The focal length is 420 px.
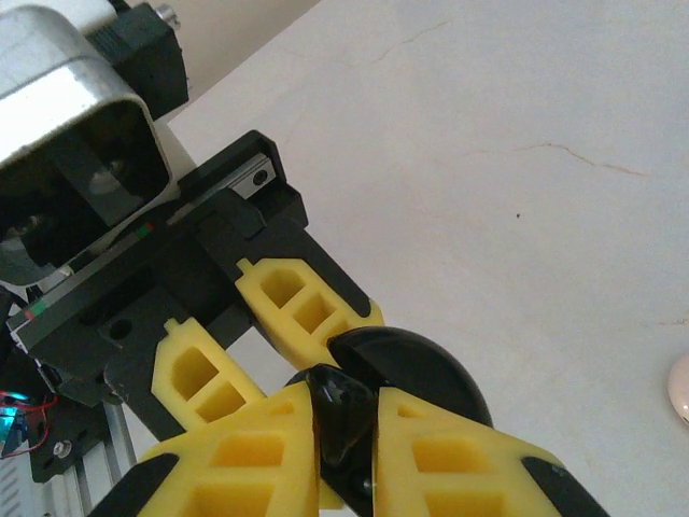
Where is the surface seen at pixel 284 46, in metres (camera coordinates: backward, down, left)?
(-0.547, -0.275, 0.075)

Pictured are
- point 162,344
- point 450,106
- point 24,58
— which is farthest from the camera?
point 450,106

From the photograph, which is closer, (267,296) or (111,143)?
(111,143)

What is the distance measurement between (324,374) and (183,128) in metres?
0.532

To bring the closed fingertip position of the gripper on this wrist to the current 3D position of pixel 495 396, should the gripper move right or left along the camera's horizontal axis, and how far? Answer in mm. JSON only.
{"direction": "right", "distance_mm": 93}

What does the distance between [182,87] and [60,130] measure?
0.038 meters

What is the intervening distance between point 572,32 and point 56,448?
1.875 ft

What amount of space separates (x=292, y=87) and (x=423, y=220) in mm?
263

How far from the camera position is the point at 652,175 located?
0.950 ft

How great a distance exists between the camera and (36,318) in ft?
0.367

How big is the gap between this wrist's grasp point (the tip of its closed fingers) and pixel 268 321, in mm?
35

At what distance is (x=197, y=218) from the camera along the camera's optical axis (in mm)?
127

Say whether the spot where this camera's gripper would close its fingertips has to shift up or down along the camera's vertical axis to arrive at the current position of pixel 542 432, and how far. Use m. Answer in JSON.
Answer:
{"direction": "down", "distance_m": 0.066}

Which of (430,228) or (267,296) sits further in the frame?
(430,228)

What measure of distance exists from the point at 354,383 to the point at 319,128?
39.3cm

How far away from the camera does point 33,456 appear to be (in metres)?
0.355

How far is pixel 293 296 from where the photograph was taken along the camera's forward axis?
0.127 meters

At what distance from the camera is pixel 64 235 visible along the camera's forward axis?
88 mm

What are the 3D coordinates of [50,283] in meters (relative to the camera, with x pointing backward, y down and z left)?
(-0.120, 0.007, 0.084)

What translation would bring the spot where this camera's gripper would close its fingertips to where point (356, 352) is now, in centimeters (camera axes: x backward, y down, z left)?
(-0.2, -1.2, -0.2)

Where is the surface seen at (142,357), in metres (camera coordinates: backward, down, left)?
(-0.107, 0.025, 0.051)

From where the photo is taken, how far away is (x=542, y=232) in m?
0.299

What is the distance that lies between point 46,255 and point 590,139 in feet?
1.164

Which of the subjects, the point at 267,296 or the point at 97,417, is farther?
the point at 97,417

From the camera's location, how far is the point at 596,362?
0.248m

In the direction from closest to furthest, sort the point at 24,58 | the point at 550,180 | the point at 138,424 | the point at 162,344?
the point at 24,58 → the point at 162,344 → the point at 550,180 → the point at 138,424

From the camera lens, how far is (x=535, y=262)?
29.0cm
